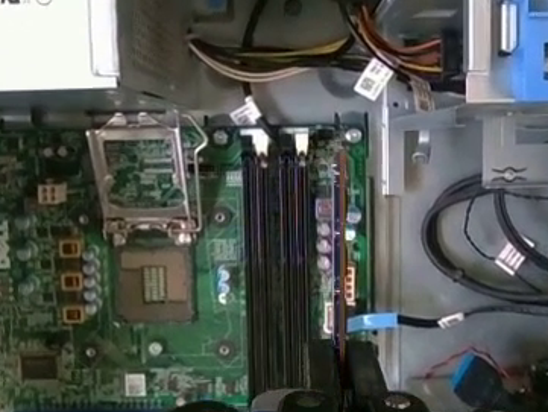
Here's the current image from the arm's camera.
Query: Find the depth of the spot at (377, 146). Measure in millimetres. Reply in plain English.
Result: The camera is separated from the spot at (377, 146) by 333 millimetres.
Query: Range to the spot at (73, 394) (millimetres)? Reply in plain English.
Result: Along the camera's viewing axis, the spot at (73, 394) is 346 millimetres out.
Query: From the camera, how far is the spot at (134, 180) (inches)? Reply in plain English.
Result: The spot at (134, 180) sits 13.0 inches from the camera.
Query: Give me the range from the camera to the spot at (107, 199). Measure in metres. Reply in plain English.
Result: The spot at (107, 199) lies at roughly 0.323 metres from the camera.
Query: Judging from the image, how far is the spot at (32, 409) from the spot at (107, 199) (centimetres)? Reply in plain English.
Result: The distance of the spot at (32, 409) from the spot at (107, 199) is about 13.2 centimetres.
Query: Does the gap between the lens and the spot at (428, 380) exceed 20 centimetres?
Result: yes
